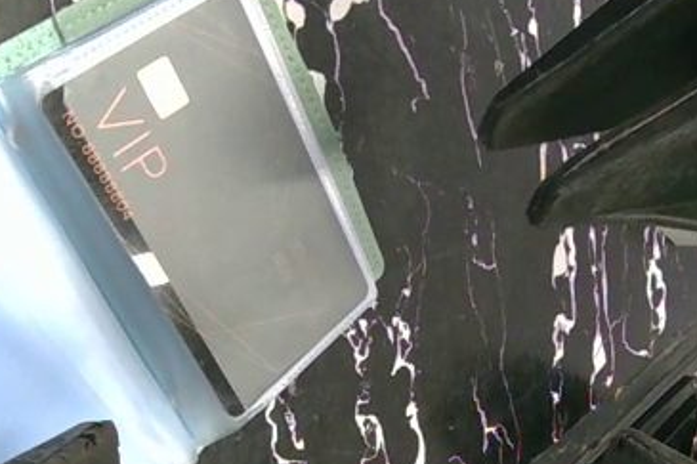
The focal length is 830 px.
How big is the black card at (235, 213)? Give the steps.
Physical size ≈ 8.4 cm
Opposite edges: (135, 42), (313, 347)
Size in the image = √((313 − 135)² + (347 − 42)²) = 353 px
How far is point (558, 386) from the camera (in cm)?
36.9
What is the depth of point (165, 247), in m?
0.18
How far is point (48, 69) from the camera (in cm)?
15.9
